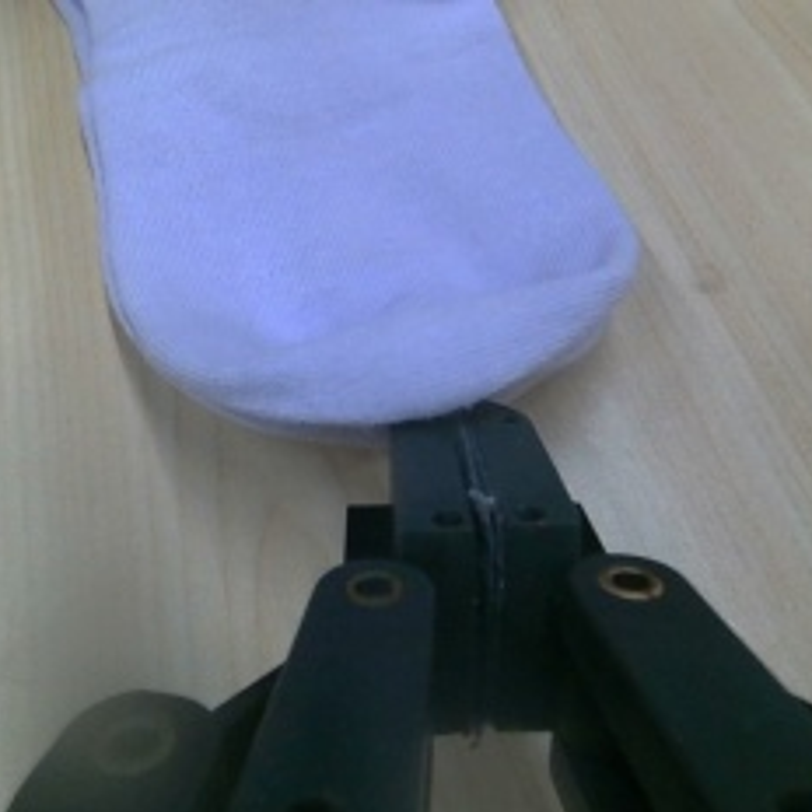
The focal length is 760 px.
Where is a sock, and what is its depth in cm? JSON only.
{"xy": [369, 236], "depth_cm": 11.6}
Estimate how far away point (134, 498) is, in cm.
12.0
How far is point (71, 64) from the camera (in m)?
0.17
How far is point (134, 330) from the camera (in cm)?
12.2
